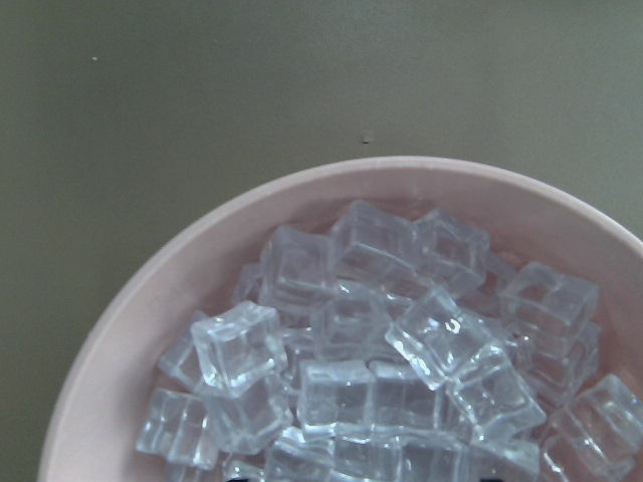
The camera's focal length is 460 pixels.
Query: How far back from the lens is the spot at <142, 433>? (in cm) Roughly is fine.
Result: 16 cm
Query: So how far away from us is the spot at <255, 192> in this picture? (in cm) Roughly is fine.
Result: 13 cm
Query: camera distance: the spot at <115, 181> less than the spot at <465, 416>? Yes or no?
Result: no
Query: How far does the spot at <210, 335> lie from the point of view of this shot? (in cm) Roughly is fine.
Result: 15 cm
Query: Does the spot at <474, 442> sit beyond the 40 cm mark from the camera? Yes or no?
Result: no
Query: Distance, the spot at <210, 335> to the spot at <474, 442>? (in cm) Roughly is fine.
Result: 10 cm
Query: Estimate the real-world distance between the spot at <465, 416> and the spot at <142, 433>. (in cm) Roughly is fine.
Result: 11 cm
